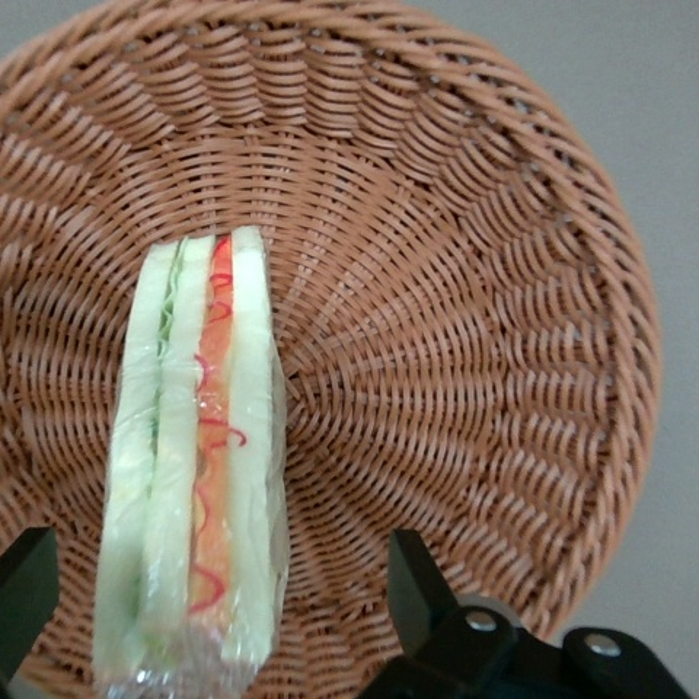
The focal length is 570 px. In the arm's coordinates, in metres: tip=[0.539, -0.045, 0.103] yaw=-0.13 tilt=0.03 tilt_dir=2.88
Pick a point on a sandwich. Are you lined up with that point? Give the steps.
Sandwich: at (194, 482)
Where the gripper would land: (227, 537)
Error right in the picture ≈ -0.009 m
Error up in the picture ≈ 0.016 m
Picture right, in the arm's axes = (cos(yaw), sin(yaw)) = (cos(-0.13), sin(-0.13)) = (0.992, -0.130)
Picture up, in the arm's axes = (-sin(yaw), cos(yaw)) = (0.130, 0.992)
Move = error right × picture right + error up × picture up = -0.009 × (0.992, -0.130) + 0.016 × (0.130, 0.992) = (-0.007, 0.017) m
Goal = tip + move = (0.539, -0.045) + (-0.007, 0.017) = (0.532, -0.028) m
Distance to move = √((-0.007)² + 0.017²) = 0.018 m
Lined up (within 0.02 m)? 0.018 < 0.02, so yes
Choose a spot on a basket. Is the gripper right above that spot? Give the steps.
Basket: at (455, 291)
Where the gripper would land: (227, 537)
Error right in the picture ≈ 0.089 m
Error up in the picture ≈ 0.065 m
Picture right, in the arm's axes = (cos(yaw), sin(yaw)) = (cos(-0.13), sin(-0.13)) = (0.992, -0.130)
Picture up, in the arm's axes = (-sin(yaw), cos(yaw)) = (0.130, 0.992)
Move = error right × picture right + error up × picture up = 0.089 × (0.992, -0.130) + 0.065 × (0.130, 0.992) = (0.097, 0.053) m
Goal = tip + move = (0.539, -0.045) + (0.097, 0.053) = (0.636, 0.008) m
Distance to move = √(0.097² + 0.053²) = 0.111 m
Lined up (within 0.02 m)? 0.111 ≥ 0.02, so no
